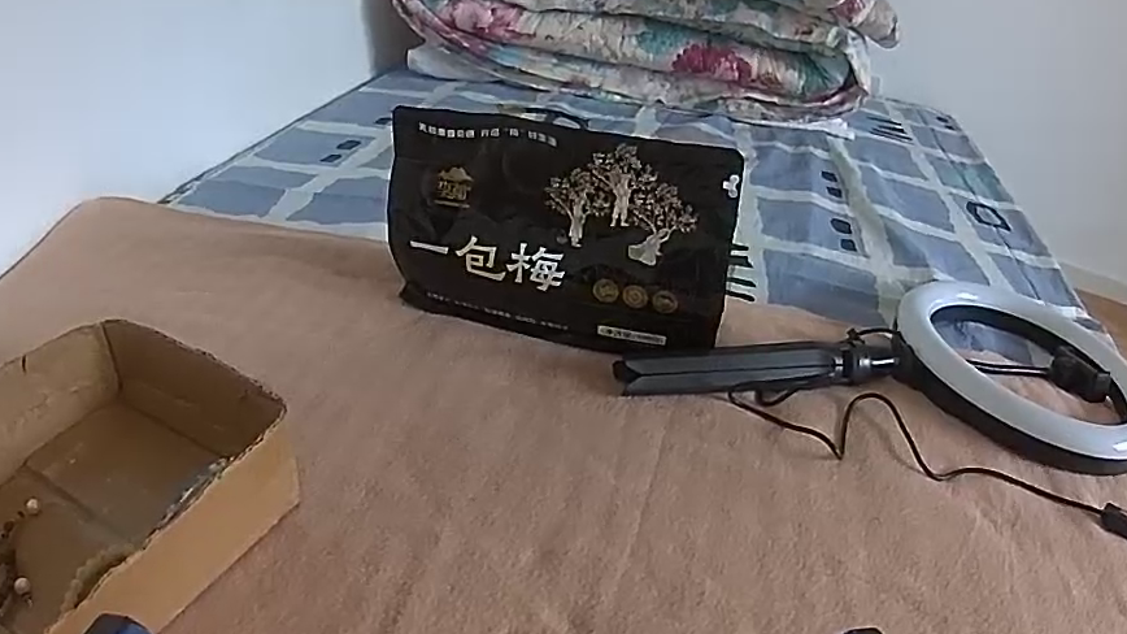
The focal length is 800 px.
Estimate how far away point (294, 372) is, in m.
0.52
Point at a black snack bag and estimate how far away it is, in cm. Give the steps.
Location: (564, 228)
Endpoints: (385, 208), (732, 259)
Span in pixels = sqrt((732 - 385)^2 + (259 - 208)^2) = 351 px
Physical span: about 23.9 cm
Distance from the camera = focal length * physical span / span in pixels = 800 * 23.9 / 351 = 54.5 cm
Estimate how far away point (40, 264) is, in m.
0.62
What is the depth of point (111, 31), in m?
0.67
